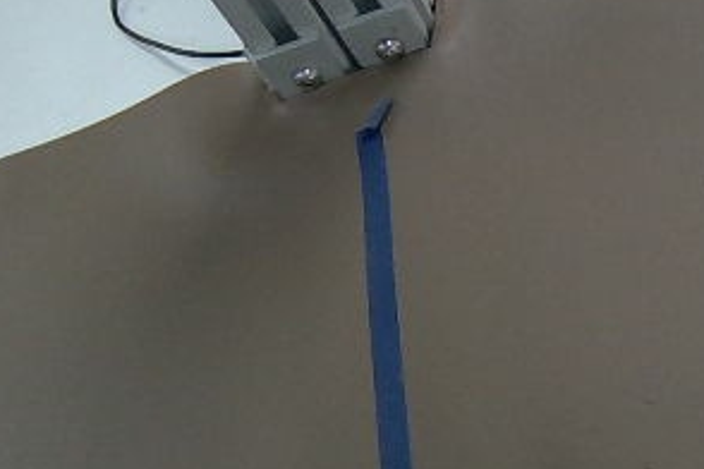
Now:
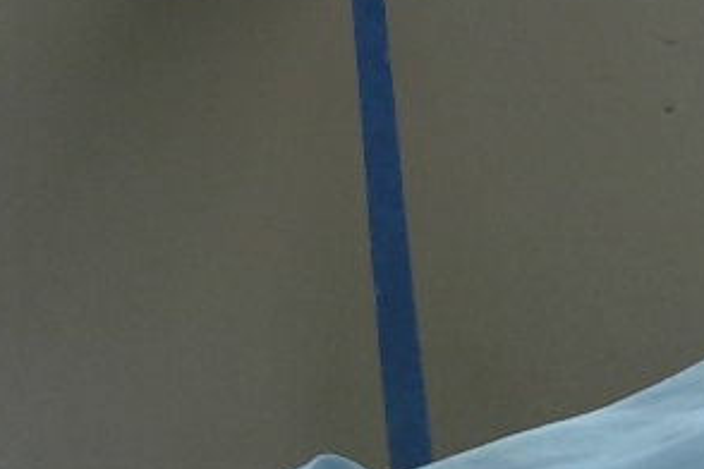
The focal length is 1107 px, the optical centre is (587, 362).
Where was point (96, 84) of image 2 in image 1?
[134, 364]
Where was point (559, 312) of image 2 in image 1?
out of view
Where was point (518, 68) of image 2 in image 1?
[517, 409]
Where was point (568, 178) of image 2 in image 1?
out of view
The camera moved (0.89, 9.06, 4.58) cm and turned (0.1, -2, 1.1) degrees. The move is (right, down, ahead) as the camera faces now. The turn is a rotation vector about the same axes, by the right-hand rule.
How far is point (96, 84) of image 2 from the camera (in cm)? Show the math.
Same point in image 1: (134, 364)
Lens distortion: small
Corrected for the turn = (134, 364) rotated by (-0.1, 2, -1.1) degrees = (179, 374)
Shift in y = 374 - 84 = 290 px
Pixels from centre = 374 - 362 = 12 px
Depth = (focal length · move down - pixels from centre · move ahead) / shift = (1107 · 9.06 - 12 · 4.58) / 290 = (10029.42 - 54.96) / 290 = 9974.46 / 290 = 34.4 cm
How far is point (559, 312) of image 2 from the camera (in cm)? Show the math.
Same point in image 1: out of view, so can't triangulate
Depth by eye ≈ 24.5 cm
